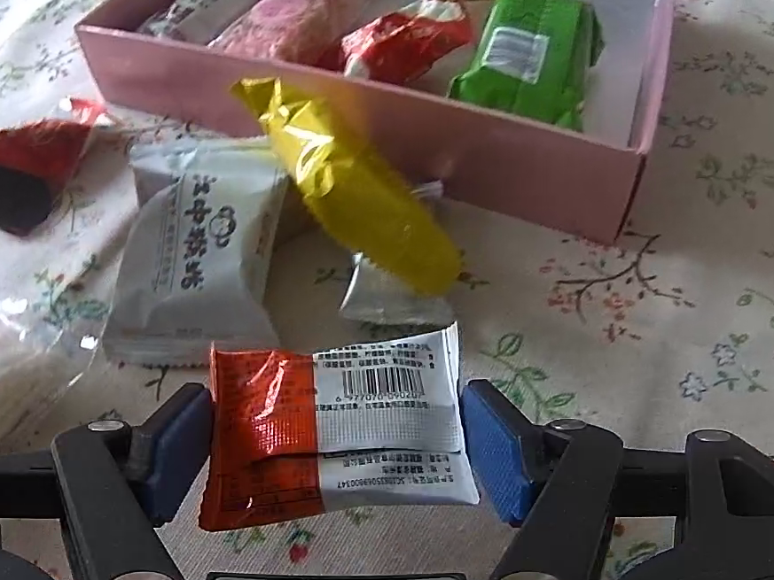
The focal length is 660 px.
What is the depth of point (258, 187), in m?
0.220
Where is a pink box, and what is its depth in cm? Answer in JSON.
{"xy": [570, 181], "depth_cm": 21.5}
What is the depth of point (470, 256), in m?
0.229
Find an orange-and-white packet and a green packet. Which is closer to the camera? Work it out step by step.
Orange-and-white packet: at (354, 426), depth ≈ 12.7 cm
Green packet: at (541, 42), depth ≈ 23.7 cm
Comparison: 12.7 < 23.7
Closer to the camera: orange-and-white packet
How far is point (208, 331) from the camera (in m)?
0.205
